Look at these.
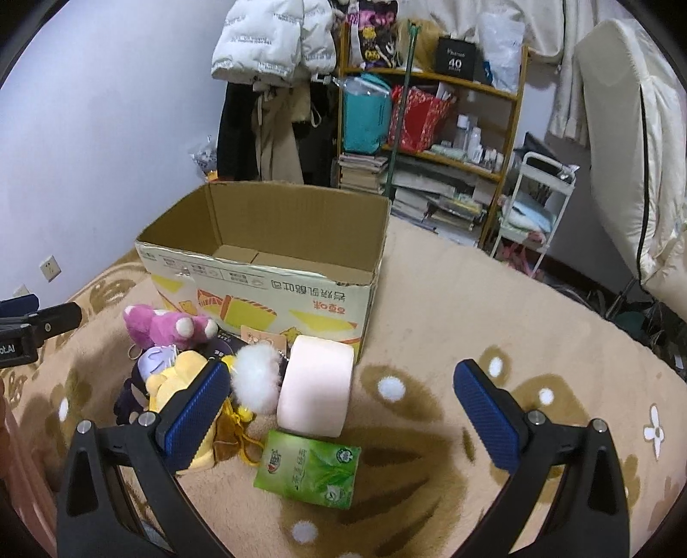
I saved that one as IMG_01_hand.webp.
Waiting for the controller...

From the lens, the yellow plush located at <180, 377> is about 16.1 centimetres away.
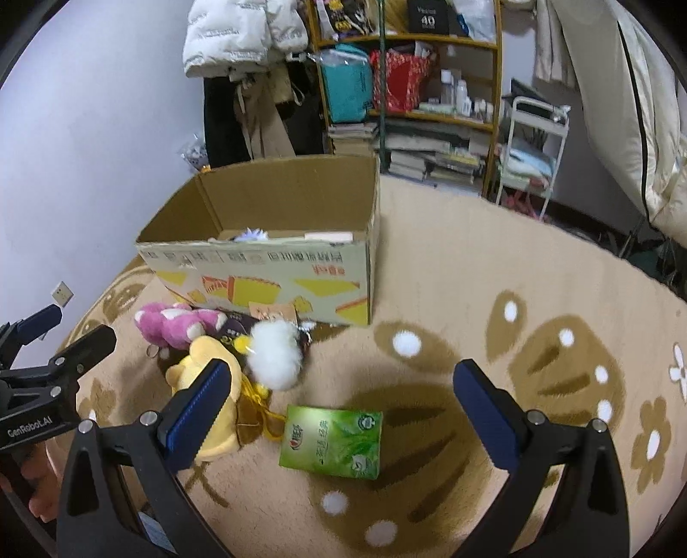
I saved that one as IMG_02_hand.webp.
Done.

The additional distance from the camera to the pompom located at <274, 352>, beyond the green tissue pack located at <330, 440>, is 3.2 centimetres.
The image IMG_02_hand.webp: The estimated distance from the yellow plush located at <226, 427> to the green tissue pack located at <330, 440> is 8.0 centimetres.
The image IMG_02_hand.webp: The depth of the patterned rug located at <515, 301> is 25.5 centimetres.
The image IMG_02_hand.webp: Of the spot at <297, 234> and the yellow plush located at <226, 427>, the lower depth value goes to the yellow plush located at <226, 427>.
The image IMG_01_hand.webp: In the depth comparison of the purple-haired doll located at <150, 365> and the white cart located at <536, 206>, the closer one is the purple-haired doll.
